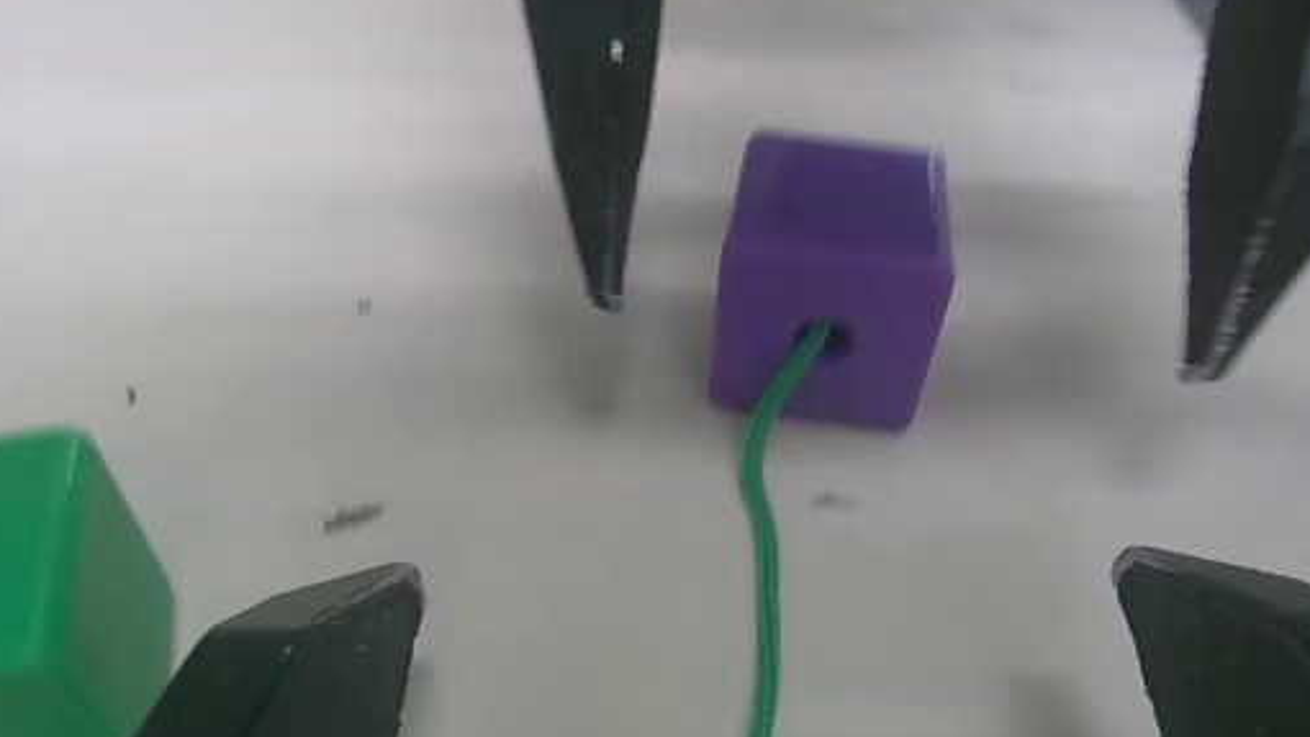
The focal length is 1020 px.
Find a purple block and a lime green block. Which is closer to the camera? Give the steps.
Purple block: pixel (838, 237), depth ≈ 12.7 cm
Lime green block: pixel (16, 597), depth ≈ 8.7 cm
Comparison: 8.7 < 12.7
Answer: lime green block
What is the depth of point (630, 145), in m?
0.126
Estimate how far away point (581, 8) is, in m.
0.119
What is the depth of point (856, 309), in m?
0.130
